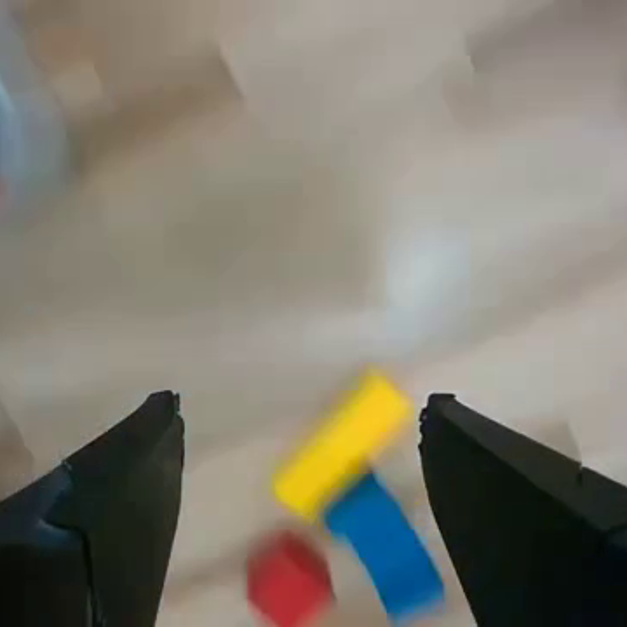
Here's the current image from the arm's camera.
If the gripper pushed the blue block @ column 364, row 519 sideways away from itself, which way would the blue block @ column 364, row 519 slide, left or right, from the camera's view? right
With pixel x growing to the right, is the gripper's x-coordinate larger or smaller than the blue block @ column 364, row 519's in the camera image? smaller
